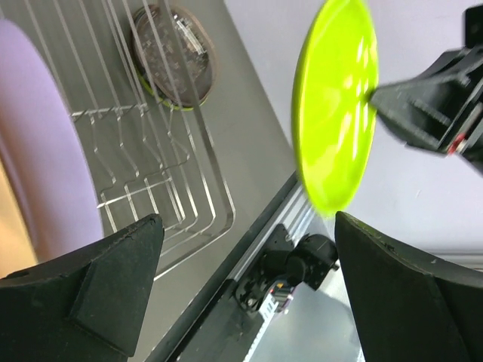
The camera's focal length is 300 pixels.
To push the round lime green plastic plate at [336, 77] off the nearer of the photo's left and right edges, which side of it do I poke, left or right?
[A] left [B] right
[A]

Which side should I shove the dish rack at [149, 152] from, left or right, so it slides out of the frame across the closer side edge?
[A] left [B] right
[B]

